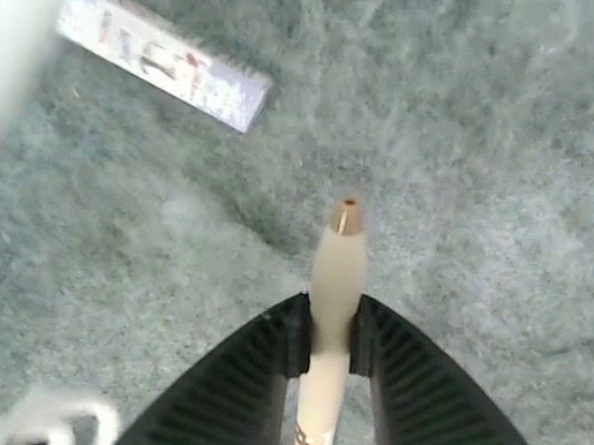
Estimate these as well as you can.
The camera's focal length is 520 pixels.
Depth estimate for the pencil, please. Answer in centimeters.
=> around 11.7 centimetres
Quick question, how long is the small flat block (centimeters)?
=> around 6.5 centimetres
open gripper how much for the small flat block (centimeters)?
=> around 1.7 centimetres
